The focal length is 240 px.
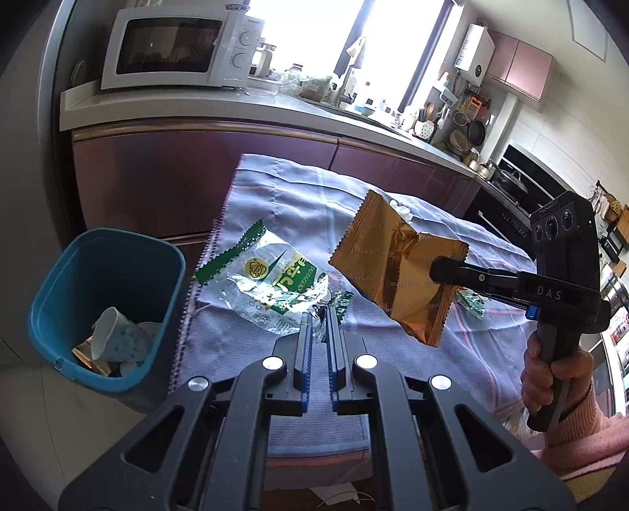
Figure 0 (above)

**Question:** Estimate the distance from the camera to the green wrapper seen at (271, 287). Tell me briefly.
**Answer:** It's roughly 0.126 m from the lens.

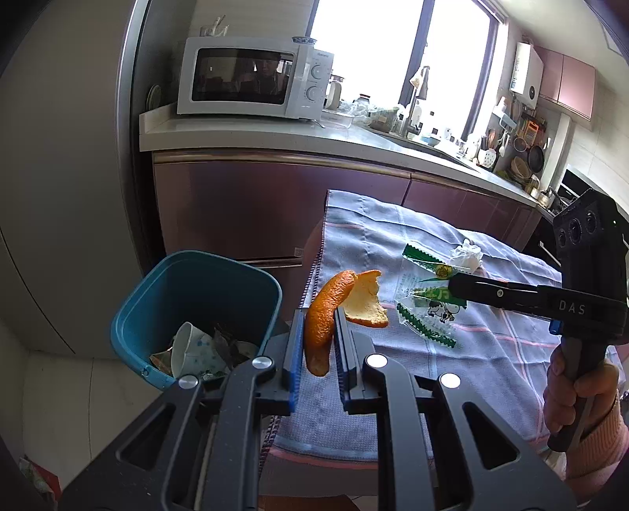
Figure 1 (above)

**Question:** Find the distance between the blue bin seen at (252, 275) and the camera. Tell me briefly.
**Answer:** Somewhere near 0.331 m.

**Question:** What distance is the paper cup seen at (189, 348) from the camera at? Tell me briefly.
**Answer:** It's about 0.287 m away.

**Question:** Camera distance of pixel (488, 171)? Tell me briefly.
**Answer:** Pixel (488, 171) sits about 1.325 m away.

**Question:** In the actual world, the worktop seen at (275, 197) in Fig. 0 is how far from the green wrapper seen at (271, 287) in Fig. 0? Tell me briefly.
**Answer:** Approximately 0.205 m.

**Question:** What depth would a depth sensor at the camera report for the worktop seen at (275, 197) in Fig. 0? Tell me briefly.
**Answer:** That's 0.307 m.

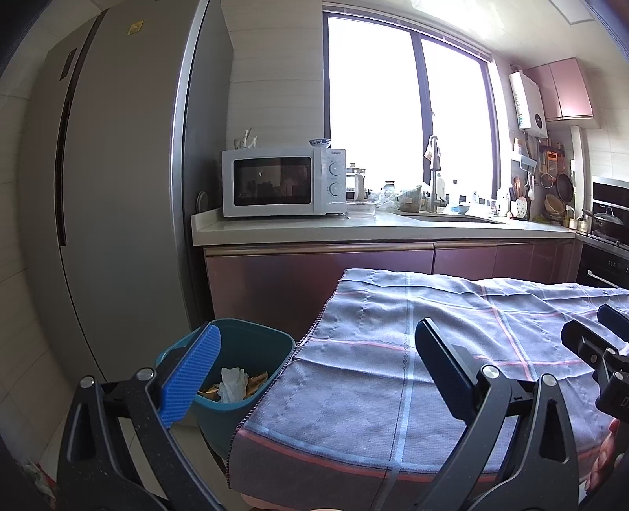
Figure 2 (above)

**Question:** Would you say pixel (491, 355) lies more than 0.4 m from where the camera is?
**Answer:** Nope.

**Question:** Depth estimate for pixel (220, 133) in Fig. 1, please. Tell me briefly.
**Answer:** 0.444 m or so.

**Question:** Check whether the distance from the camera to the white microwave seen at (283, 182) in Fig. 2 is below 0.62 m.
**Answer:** Nope.

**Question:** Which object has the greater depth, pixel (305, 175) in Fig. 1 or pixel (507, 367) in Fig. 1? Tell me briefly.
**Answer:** pixel (305, 175) in Fig. 1

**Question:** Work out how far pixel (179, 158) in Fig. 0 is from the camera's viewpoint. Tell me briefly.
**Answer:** Pixel (179, 158) in Fig. 0 sits about 0.451 m away.

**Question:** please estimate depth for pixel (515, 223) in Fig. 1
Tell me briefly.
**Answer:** Pixel (515, 223) in Fig. 1 sits about 1.179 m away.

